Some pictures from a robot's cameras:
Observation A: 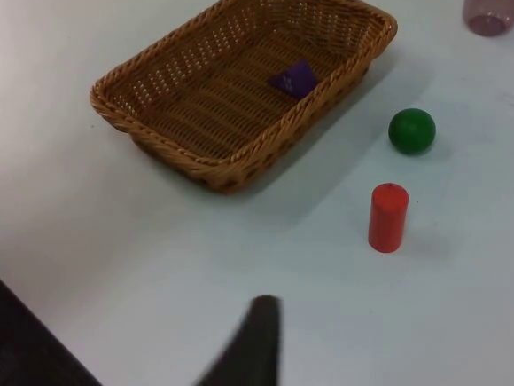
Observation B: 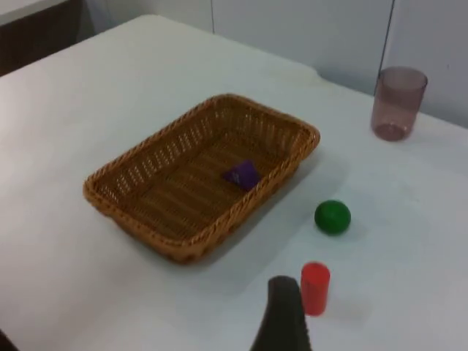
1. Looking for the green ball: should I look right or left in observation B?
Right
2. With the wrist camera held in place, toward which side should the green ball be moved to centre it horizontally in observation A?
Left
